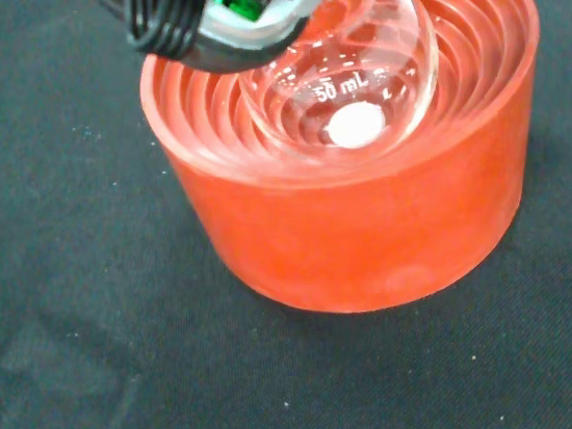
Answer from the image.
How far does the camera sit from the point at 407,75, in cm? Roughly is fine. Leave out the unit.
15

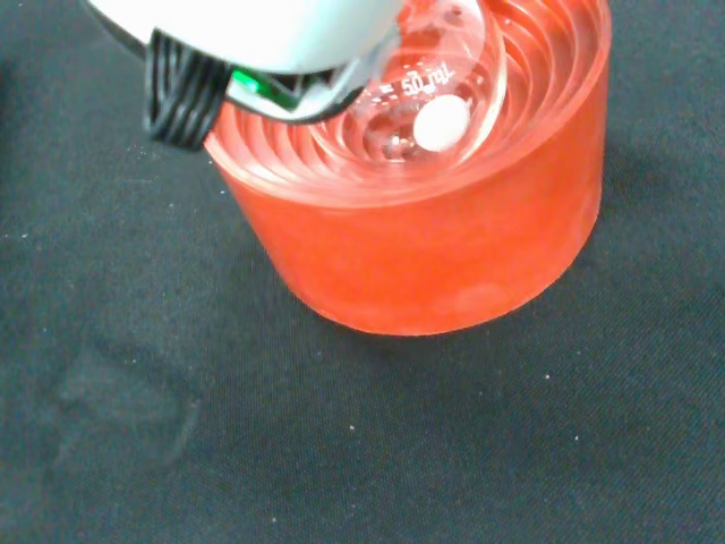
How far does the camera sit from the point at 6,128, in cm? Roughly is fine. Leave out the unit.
26

